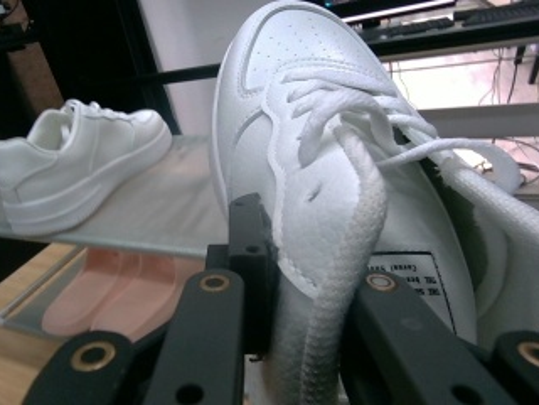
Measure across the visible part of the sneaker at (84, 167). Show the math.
Physical span: about 12.1 cm
Edge pixels: (51, 110), (102, 199)
Span in pixels = sqrt((102 - 51)^2 + (199 - 110)^2) = 103 px
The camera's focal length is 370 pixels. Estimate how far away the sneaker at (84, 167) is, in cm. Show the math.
Depth = focal length * physical span / span in pixels = 370 * 12.1 / 103 = 43.5 cm
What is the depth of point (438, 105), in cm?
179.5
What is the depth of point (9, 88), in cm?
143.7
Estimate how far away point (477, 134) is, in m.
1.60
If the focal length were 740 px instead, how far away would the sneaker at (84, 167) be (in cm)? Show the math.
Depth = focal length * physical span / span in pixels = 740 * 12.1 / 103 = 86.9 cm
